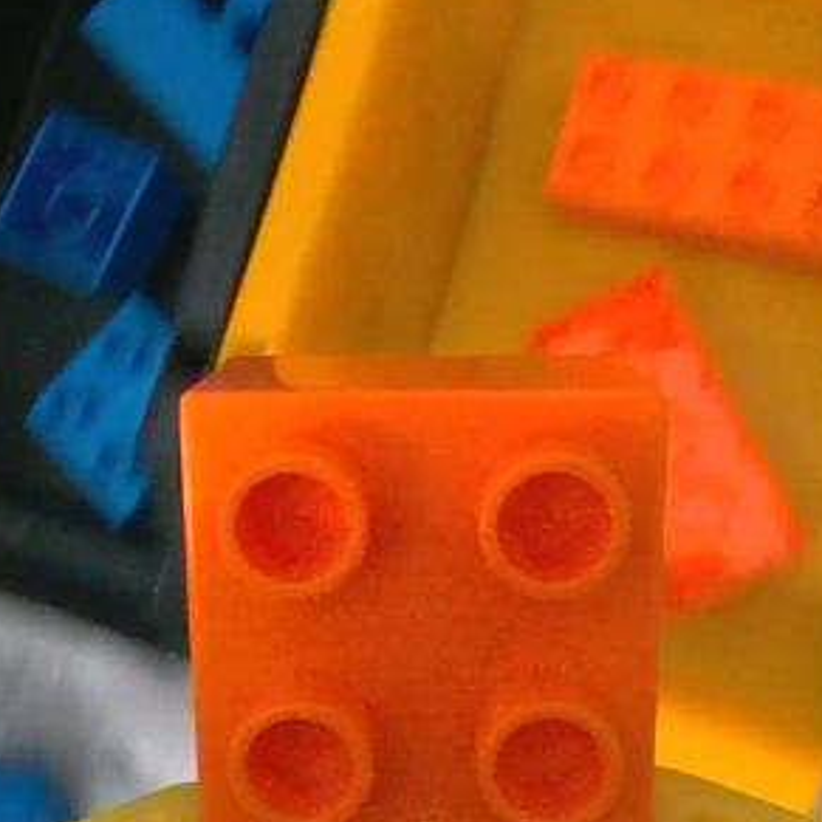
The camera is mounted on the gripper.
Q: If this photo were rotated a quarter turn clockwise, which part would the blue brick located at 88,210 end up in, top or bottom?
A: top
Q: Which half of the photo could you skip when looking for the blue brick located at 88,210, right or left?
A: right
